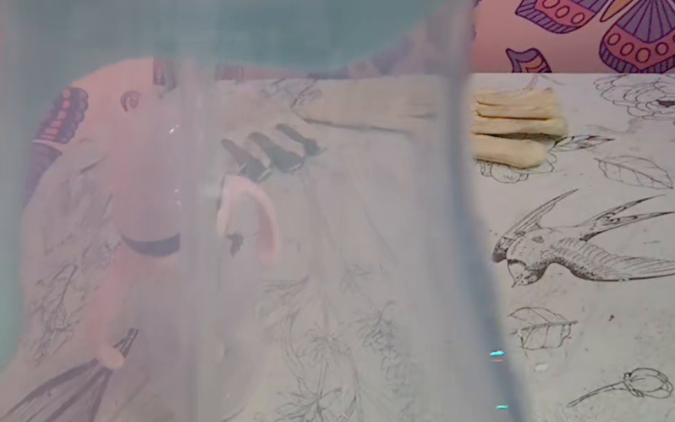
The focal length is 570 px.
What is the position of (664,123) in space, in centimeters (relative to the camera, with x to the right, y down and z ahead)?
(28.0, -7.8, 58.2)

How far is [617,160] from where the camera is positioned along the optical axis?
54.6 centimetres

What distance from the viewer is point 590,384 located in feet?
1.229

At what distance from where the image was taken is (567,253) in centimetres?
46.2

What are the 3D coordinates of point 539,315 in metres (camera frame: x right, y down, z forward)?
(0.122, 0.059, 0.419)

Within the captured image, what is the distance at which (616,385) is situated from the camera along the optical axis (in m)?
0.374

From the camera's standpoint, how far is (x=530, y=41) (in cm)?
71.9

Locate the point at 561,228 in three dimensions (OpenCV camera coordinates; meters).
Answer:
(0.160, 0.008, 0.485)

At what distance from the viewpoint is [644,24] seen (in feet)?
2.208

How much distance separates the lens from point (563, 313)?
1.374 ft

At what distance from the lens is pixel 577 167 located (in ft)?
1.783

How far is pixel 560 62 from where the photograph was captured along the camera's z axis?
2.367ft
